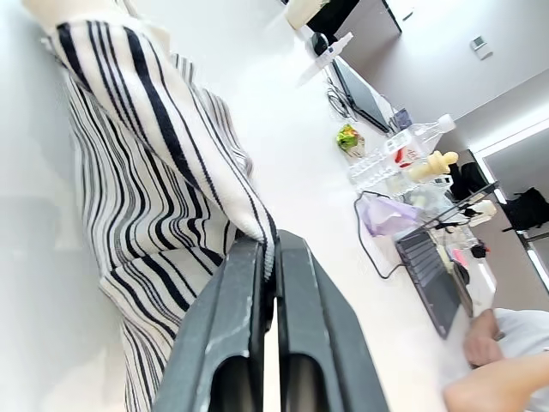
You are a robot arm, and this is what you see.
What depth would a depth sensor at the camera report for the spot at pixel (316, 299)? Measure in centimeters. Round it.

6 centimeters

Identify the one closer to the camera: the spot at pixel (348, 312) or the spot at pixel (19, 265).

The spot at pixel (348, 312)

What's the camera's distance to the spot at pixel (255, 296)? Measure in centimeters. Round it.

7 centimeters

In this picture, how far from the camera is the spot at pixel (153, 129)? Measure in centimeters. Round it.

9 centimeters

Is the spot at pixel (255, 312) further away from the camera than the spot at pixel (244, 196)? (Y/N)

N

